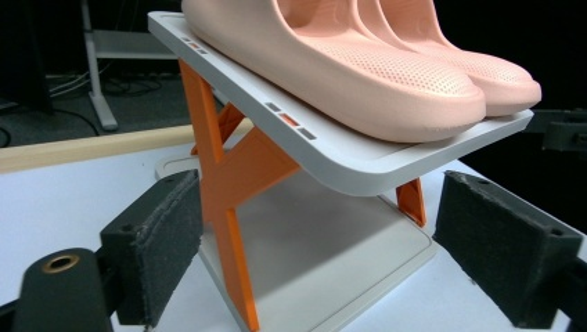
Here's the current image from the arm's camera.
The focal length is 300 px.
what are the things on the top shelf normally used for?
wearing on your feet
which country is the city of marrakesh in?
morocco
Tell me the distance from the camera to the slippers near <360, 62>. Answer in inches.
The camera sees the slippers near <360, 62> at a depth of 5.7 in.
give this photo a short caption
pink slides on a little shoe rack
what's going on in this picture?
a robot gripper's two dark fingers are reaching toward a small rack on a table with footwear sitting on top.
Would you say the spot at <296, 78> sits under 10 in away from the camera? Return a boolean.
True
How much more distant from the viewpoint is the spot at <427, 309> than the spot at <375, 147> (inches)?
How much farther the spot at <427, 309> is than the spot at <375, 147> from the camera: 5.4 in.
